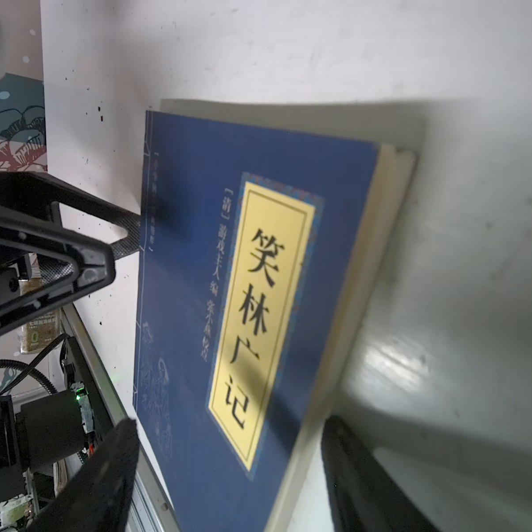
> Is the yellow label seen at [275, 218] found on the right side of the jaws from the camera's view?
yes
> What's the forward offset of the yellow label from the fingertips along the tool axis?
20 mm
